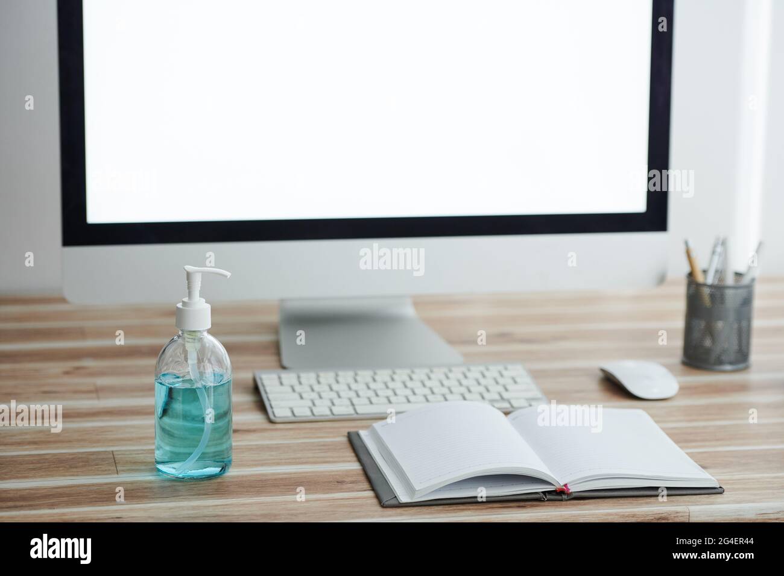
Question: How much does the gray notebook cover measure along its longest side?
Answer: 0.284m

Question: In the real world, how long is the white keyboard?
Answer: 0.260m

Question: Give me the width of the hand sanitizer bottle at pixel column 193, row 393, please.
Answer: 0.061m

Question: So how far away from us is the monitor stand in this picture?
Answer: 1.498m

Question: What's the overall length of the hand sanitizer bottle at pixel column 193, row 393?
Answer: 0.170m

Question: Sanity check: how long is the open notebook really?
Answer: 0.304m

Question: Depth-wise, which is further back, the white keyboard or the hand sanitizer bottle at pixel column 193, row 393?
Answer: the white keyboard

